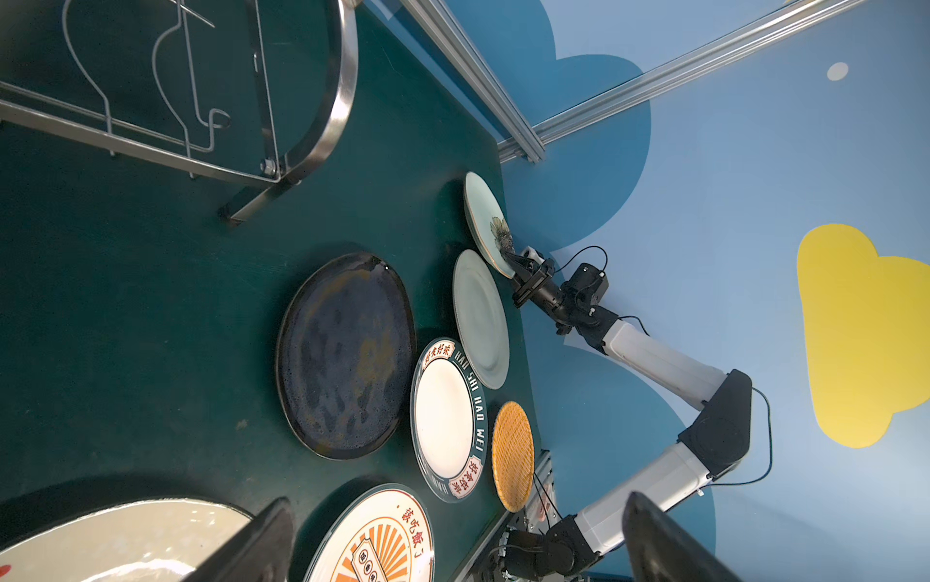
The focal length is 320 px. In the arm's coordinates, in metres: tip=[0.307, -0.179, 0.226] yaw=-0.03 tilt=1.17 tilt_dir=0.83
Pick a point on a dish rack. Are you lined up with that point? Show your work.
Dish rack: at (282, 170)
Spot straight below the gripper: (166, 470)
Offset right in the image: about -0.005 m, ignoring height (the point only appears right of the landing spot because of the viewpoint)
Offset up in the image: about 0.165 m
Image right, in the arm's axes = (cos(yaw), sin(yaw)) = (cos(-0.03), sin(-0.03)) = (1.000, -0.030)
Image up, in the arm's axes = (-sin(yaw), cos(yaw)) = (0.030, 1.000)
Move = offset right * image right + offset up * image up = -0.005 * (1.000, -0.030) + 0.165 * (0.030, 1.000) = (0.000, 0.165) m
New position = tip + move = (0.307, -0.179) + (0.000, 0.165) = (0.307, -0.014) m
Distance to move = sqrt(0.000^2 + 0.165^2) = 0.165 m
Lined up (within 0.02 m)? 0.165 >= 0.02, so no
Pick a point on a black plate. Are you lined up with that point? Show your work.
Black plate: at (347, 338)
Spot straight below the gripper: (166, 470)
Offset right in the image: about 0.117 m
Offset up in the image: about 0.102 m
Image right, in the arm's axes = (cos(yaw), sin(yaw)) = (cos(-0.03), sin(-0.03)) = (1.000, -0.030)
Image up, in the arm's axes = (-sin(yaw), cos(yaw)) = (0.030, 1.000)
Move = offset right * image right + offset up * image up = 0.117 * (1.000, -0.030) + 0.102 * (0.030, 1.000) = (0.120, 0.098) m
New position = tip + move = (0.307, -0.179) + (0.120, 0.098) = (0.427, -0.081) m
Distance to move = sqrt(0.120^2 + 0.098^2) = 0.155 m
Lined up (within 0.02 m)? 0.155 >= 0.02, so no
